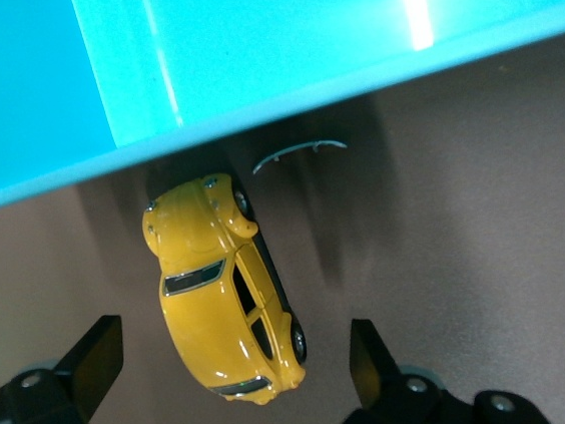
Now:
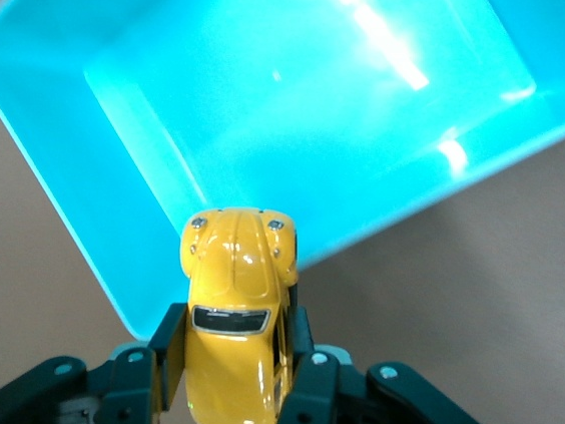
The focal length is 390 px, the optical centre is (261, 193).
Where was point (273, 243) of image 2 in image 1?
moved
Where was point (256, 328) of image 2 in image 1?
moved
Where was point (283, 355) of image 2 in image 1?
moved
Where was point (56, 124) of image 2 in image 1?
out of view
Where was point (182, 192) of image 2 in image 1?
[127, 9]
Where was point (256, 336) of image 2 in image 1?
moved
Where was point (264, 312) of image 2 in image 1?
moved
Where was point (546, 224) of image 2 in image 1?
out of view
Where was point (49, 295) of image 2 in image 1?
out of view
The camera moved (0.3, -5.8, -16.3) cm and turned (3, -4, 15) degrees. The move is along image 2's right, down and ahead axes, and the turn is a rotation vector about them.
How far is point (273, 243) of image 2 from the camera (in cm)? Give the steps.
Match in image 1: it moved, so can't triangulate
Estimated depth ≈ 14.9 cm
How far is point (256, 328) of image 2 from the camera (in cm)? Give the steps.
Match in image 1: it moved, so can't triangulate
Estimated depth ≈ 14.0 cm
